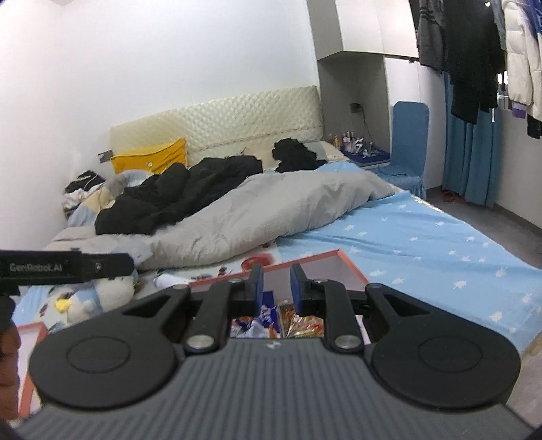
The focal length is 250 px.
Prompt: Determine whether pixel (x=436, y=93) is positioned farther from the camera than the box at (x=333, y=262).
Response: Yes.

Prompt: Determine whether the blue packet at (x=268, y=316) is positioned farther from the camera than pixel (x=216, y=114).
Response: No.

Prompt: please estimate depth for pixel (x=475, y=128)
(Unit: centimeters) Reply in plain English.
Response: Pixel (x=475, y=128) is at a depth of 154.2 cm.

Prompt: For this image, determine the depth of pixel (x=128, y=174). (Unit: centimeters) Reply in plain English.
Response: Pixel (x=128, y=174) is at a depth of 143.2 cm.

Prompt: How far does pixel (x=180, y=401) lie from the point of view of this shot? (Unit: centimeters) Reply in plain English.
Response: Pixel (x=180, y=401) sits 3.6 cm from the camera.

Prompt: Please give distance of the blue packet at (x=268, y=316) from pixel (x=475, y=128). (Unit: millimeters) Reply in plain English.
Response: The Euclidean distance from the blue packet at (x=268, y=316) to pixel (x=475, y=128) measures 2201 mm.

